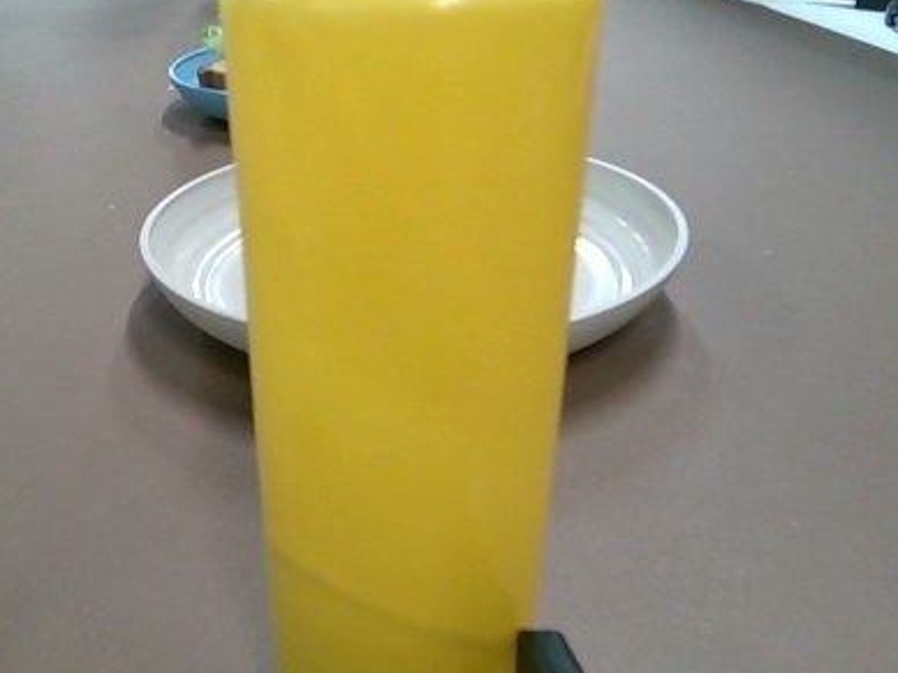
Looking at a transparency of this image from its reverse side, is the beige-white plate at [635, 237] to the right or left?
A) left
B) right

A)

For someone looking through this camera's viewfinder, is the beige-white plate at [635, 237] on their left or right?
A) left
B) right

B)

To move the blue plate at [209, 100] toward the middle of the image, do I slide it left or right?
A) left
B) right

B)

